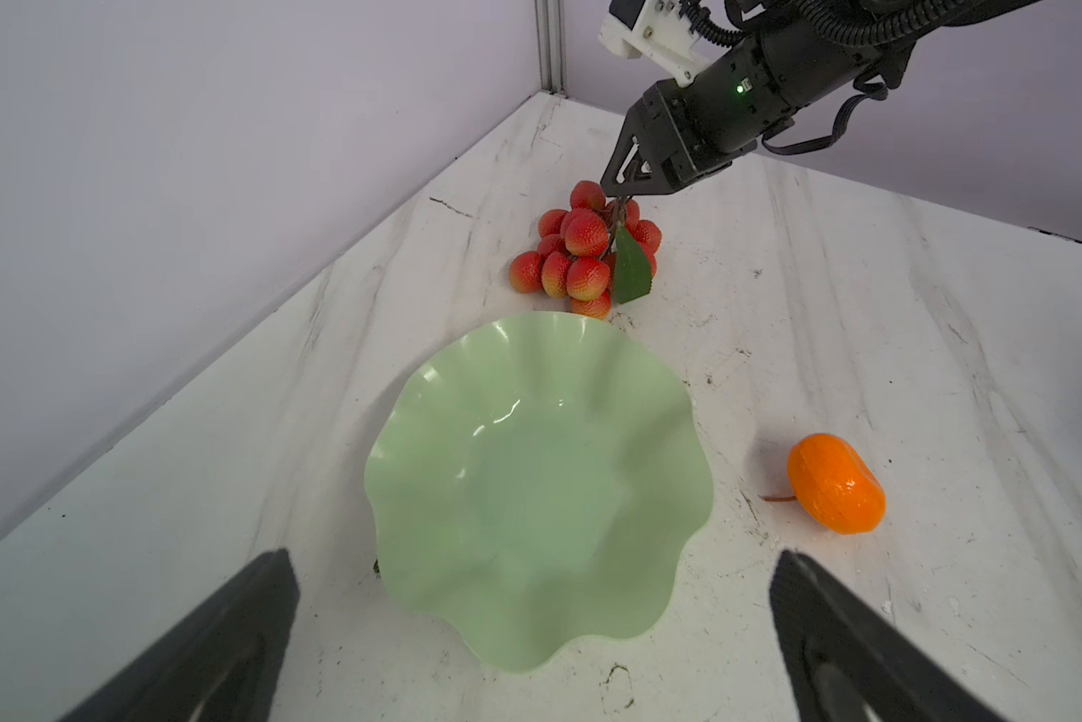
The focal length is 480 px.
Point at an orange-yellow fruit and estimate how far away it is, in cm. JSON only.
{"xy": [838, 491], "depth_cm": 30.6}
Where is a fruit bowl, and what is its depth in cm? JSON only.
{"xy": [537, 477], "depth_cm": 37.2}
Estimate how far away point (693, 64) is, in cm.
33.2
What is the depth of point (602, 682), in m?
0.294
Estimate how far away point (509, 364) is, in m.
0.400
